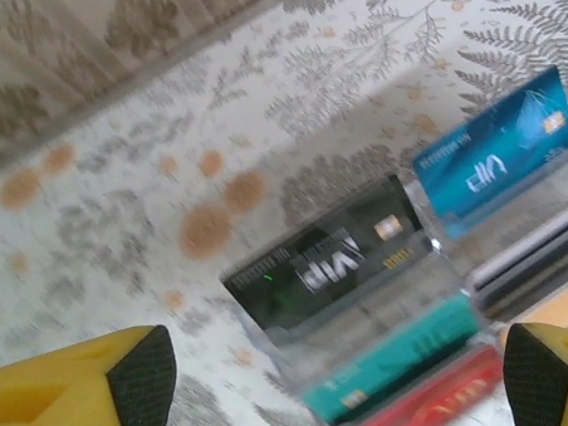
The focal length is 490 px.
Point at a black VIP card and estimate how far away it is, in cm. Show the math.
Location: (367, 240)
Endpoints: (249, 315), (414, 210)
Size in the image = √((414 - 249)² + (315 - 210)²) = 196 px
True size ≈ 9.2 cm
Depth = focal length · true size / size in the image = 490 · 9.2 / 196 = 23.0 cm
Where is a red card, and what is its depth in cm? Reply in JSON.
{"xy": [412, 419], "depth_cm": 24.7}
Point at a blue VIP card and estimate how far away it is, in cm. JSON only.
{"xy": [495, 150], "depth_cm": 24.0}
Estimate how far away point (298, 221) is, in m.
0.348
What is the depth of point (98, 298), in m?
0.356
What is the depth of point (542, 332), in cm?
8.2
